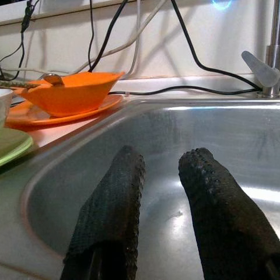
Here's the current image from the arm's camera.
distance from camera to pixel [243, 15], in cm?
42.6 centimetres.
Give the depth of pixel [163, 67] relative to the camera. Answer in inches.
20.7 inches.
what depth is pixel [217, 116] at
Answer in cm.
40.3 centimetres.
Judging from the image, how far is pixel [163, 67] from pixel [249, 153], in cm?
26.5 centimetres.
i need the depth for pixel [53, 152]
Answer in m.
0.271 metres.
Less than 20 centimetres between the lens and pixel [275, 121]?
No.
